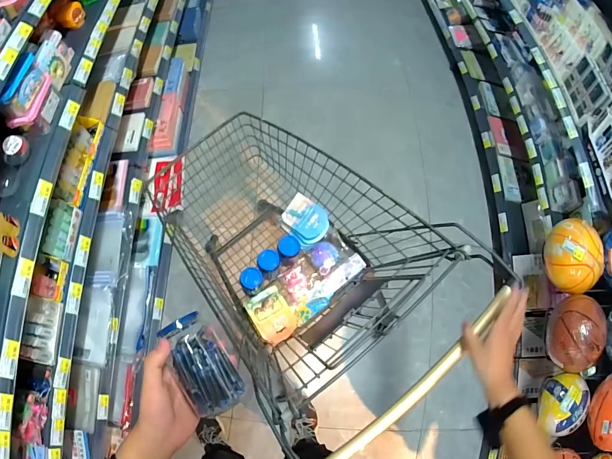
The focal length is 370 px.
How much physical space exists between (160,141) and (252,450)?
4.298 ft

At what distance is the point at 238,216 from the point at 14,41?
2.653 feet

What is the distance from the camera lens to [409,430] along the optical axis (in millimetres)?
1307

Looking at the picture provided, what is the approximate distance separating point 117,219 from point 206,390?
0.876m

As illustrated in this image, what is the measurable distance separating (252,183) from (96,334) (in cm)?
68.5

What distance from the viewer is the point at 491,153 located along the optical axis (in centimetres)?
155.8

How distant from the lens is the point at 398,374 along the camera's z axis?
137.6 centimetres

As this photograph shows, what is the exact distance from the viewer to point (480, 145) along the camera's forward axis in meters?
1.618

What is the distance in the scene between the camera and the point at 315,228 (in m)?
1.082

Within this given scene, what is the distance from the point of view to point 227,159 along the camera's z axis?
3.558 feet

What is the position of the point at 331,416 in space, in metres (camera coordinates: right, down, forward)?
(0.132, 0.692, 1.272)

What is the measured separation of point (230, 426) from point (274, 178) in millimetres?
940

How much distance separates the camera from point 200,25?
1751 mm

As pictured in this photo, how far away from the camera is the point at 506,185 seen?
146.8 cm

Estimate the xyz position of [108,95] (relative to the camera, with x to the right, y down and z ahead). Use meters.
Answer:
(-0.568, -0.429, 0.955)

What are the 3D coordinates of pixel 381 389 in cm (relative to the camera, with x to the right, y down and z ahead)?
(32.5, 60.2, 134.1)

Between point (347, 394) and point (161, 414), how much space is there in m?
1.086

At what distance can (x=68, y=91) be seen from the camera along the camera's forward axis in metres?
0.742
